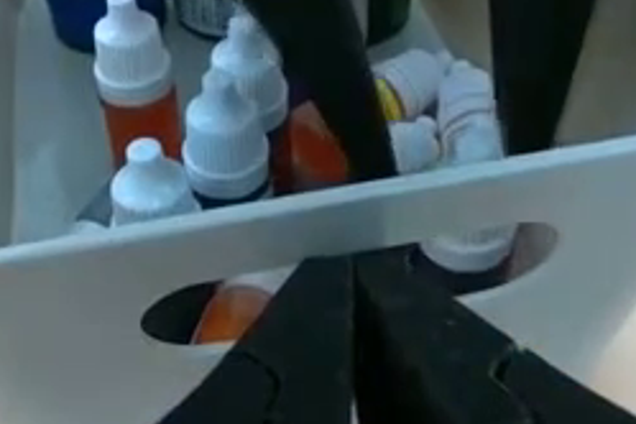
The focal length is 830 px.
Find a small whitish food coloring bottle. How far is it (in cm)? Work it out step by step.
Pixel: (128, 52)
Edge pixels: (98, 82), (168, 68)
Size in pixels = sqrt((168 - 98)**2 + (82 - 68)**2) = 71 px
Physical size ~ 1.6 cm
Distance from the camera = focal length * physical size / size in pixels = 830 * 1.6 / 71 = 18.7 cm
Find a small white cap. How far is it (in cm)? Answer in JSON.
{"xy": [243, 54], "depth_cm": 15.7}
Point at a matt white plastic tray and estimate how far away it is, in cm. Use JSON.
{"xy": [16, 300], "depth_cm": 9.8}
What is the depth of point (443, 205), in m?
0.101
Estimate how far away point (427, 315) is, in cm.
8.3
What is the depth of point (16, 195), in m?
0.208
